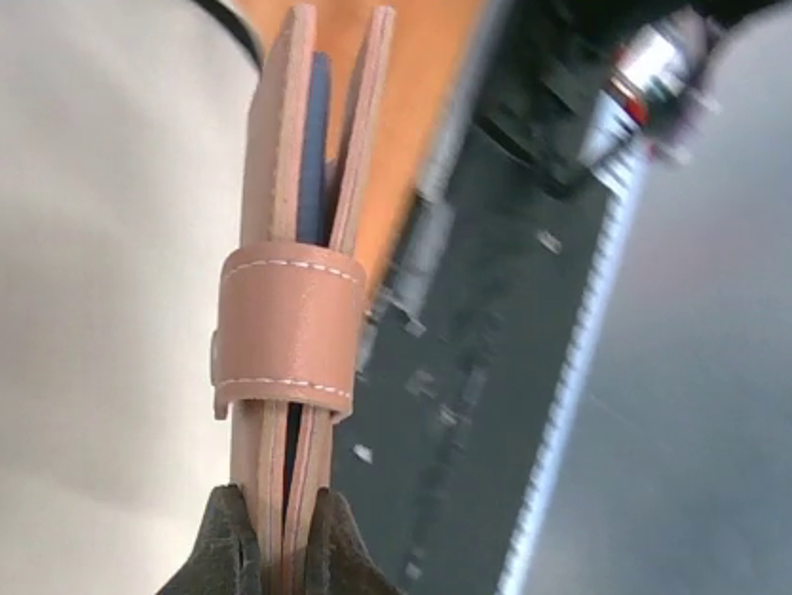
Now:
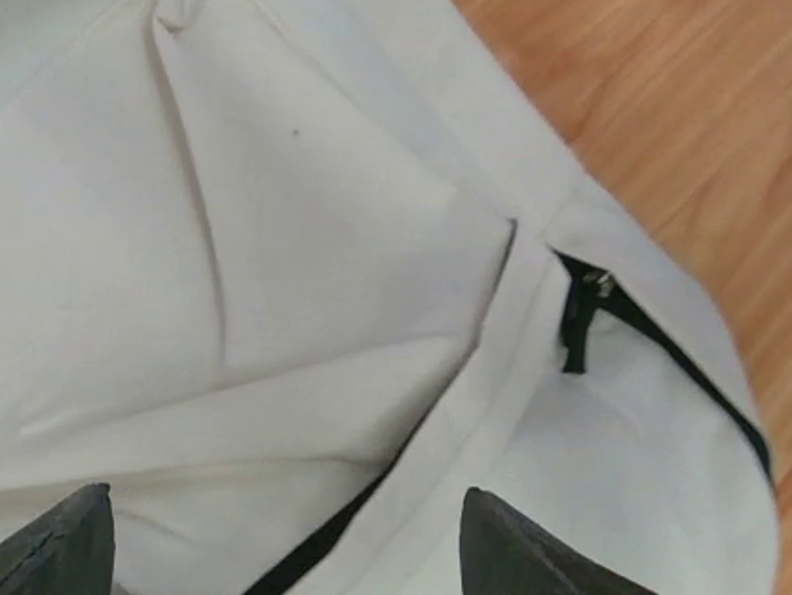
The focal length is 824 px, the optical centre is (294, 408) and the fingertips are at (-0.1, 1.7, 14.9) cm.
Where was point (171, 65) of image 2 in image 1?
out of view
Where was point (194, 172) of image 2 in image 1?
out of view
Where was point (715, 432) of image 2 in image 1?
[196, 35]
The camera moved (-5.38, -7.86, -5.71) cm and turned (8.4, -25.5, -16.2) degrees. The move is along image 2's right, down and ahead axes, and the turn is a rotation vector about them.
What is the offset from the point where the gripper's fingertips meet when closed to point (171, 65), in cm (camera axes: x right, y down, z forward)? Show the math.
In image 1: out of view, so can't triangulate
Estimated depth ≈ 26.1 cm
Right of the camera = (x − centre x) × depth ÷ focal length = (171 − 294) × 26.1 ÷ 824 = -3.9 cm
Down from the camera = (y − centre y) × depth ÷ focal length = (65 − 408) × 26.1 ÷ 824 = -10.9 cm
Offset = (right, down, depth) − fingertips = (-3.9, -10.9, 26.1) − (-0.1, 1.7, 14.9) = (-3.8, -12.6, 11.2) cm
Between the fingers? no
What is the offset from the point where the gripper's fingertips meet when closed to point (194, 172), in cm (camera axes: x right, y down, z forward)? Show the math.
In image 1: out of view, so can't triangulate
Estimated depth ≈ 26.0 cm
Right of the camera = (x − centre x) × depth ÷ focal length = (194 − 294) × 26.0 ÷ 824 = -3.2 cm
Down from the camera = (y − centre y) × depth ÷ focal length = (172 − 408) × 26.0 ÷ 824 = -7.4 cm
Offset = (right, down, depth) − fingertips = (-3.2, -7.4, 26.0) − (-0.1, 1.7, 14.9) = (-3.1, -9.1, 11.1) cm
Between the fingers? no
